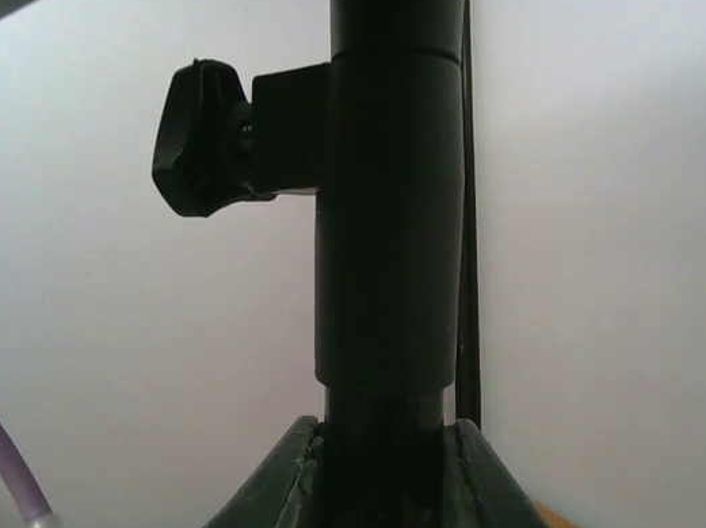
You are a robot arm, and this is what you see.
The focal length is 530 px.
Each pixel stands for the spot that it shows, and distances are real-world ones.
distance from pixel <153, 367> to pixel <106, 344> is roughly 59 millimeters
Looking at pixel <262, 134> and pixel <106, 344>, what sits nearer the lens is pixel <262, 134>.
Pixel <224, 152> lies at roughly 100 millimeters from the camera.
The distance from the camera to pixel <672, 287> comes out to 520 millimeters.
The camera depth at pixel <153, 367> is 629 millimeters.
